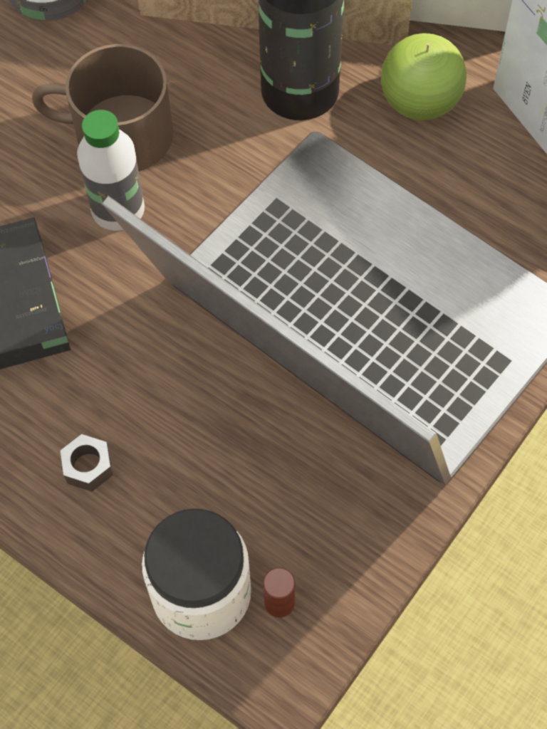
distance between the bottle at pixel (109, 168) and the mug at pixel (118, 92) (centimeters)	17.0
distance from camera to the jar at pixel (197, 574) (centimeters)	97.0
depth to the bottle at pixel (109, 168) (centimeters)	113.3
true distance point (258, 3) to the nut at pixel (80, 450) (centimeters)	42.1
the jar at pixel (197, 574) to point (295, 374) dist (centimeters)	23.8
